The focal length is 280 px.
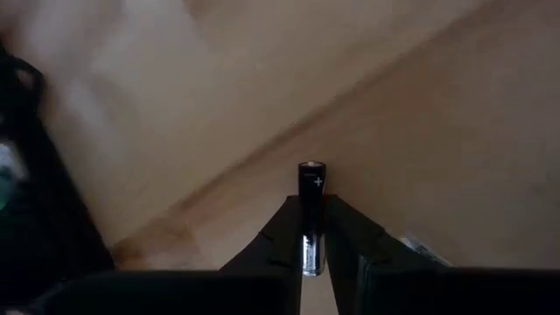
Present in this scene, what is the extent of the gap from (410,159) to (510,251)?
4.2 centimetres

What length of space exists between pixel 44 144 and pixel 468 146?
22.4 centimetres

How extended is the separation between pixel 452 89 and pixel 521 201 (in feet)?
0.132

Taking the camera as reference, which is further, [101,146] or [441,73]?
[101,146]

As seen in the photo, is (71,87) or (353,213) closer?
(353,213)

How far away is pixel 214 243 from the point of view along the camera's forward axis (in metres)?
0.139

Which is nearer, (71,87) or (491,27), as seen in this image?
(491,27)

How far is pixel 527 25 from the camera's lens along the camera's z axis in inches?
3.12

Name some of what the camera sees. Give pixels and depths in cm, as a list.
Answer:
- dark battery [311,178]: 10.5 cm

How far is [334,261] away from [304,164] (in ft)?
0.120

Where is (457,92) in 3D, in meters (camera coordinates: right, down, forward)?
(0.055, -0.021, 0.089)

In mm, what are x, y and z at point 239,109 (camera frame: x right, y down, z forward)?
(-18, -21, 121)

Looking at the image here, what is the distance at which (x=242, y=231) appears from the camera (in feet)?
0.429

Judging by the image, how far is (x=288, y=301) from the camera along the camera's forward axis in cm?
5.4

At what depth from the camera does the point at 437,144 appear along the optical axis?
0.093 meters

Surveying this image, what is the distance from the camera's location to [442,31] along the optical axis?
88 mm

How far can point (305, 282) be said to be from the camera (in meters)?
0.121

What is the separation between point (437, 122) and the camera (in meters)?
0.092
